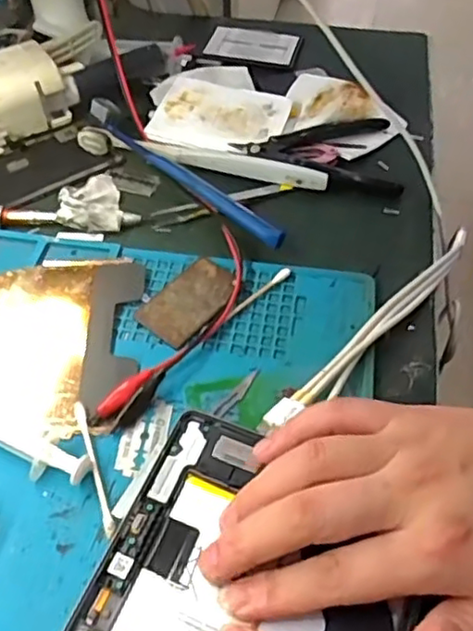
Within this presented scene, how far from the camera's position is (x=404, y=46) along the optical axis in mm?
592

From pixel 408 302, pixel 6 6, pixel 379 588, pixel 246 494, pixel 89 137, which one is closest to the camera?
pixel 379 588

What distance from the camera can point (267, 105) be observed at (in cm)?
49.5

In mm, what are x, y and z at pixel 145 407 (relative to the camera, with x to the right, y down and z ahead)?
(-47, 47, 344)

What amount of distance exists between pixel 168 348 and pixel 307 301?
3.46 inches

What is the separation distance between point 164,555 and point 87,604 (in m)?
0.036

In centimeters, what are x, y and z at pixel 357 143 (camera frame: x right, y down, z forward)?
(9.1, -12.9, 48.0)

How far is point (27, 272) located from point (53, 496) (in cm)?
14.1

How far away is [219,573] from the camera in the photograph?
279 mm

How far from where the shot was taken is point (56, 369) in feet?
1.164

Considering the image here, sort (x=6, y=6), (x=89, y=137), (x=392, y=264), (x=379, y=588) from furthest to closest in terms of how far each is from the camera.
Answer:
(x=6, y=6) → (x=89, y=137) → (x=392, y=264) → (x=379, y=588)

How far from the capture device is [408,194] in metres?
0.436

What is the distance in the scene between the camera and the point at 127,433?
0.336 m

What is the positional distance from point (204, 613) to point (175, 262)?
0.204 metres

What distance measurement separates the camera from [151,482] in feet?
1.028

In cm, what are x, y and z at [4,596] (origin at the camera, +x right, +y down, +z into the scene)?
(-9.8, 11.7, 28.9)

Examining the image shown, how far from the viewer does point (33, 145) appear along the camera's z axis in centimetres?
48.3

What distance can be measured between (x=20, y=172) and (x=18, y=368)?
0.178 metres

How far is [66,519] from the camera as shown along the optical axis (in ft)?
1.014

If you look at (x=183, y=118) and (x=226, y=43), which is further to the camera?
(x=226, y=43)

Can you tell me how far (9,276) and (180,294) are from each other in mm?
104

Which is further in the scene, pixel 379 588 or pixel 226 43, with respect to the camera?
pixel 226 43

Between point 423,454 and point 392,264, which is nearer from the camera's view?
point 423,454
